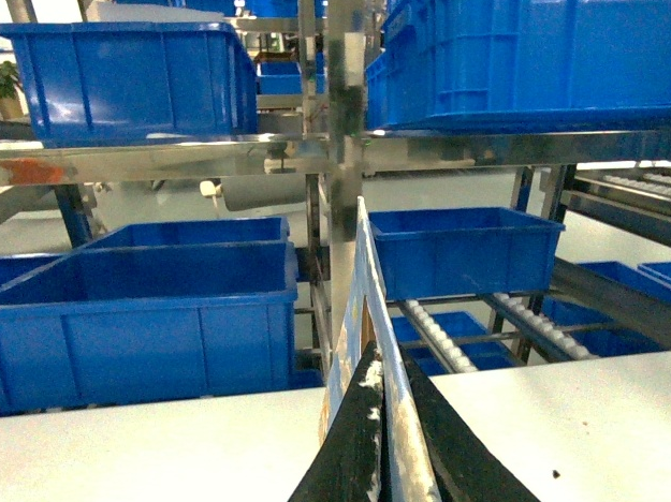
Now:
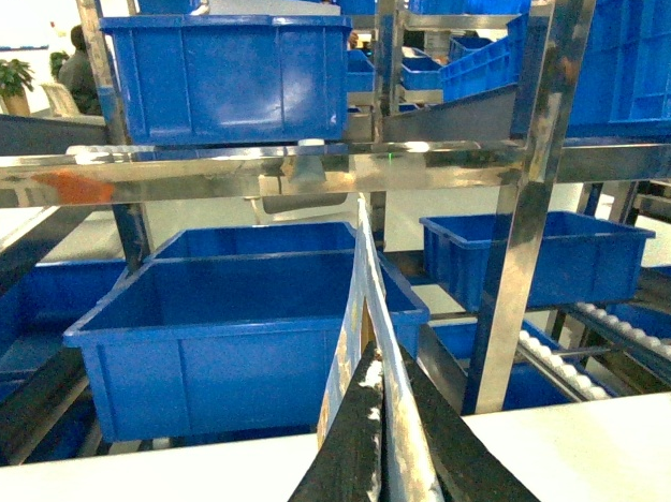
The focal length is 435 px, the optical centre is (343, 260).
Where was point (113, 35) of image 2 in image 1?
[11, 40]
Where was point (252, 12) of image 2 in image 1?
[137, 19]
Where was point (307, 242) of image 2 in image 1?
[245, 235]
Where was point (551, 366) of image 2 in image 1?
[442, 349]
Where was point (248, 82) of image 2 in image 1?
[139, 83]
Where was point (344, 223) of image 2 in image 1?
[281, 218]
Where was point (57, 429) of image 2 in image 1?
out of view
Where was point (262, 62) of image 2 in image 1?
[151, 65]
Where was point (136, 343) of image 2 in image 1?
[24, 318]
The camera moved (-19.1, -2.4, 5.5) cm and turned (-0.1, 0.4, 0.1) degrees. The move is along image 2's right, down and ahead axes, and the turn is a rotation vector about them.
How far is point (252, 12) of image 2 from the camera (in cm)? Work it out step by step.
Match in image 1: (137, 19)
Lens distortion: small
Without the rotation = (137, 19) rotated by (0.1, -0.4, -0.1) degrees = (133, 18)
Shift in x = 133 - 252 = -119 px
Pixels from centre = 133 - 343 = -210 px
Depth = (focal length × move right - pixels from centre × move ahead) / shift = (435 × (-19.1) - (-210) × 5.5) / (-119) = (-8308.5 - (-1155)) / (-119) = -7153.5 / (-119) = 60.1 cm
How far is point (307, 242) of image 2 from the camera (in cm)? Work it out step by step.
Match in image 1: (245, 235)
Lens distortion: small
Without the rotation = (245, 235) rotated by (0.1, -0.4, -0.1) degrees = (242, 234)
Shift in x = 242 - 307 = -65 px
Pixels from centre = 242 - 343 = -101 px
Depth = (focal length × move right - pixels from centre × move ahead) / shift = (435 × (-19.1) - (-101) × 5.5) / (-65) = (-8308.5 - (-555.5)) / (-65) = -7753 / (-65) = 119.3 cm
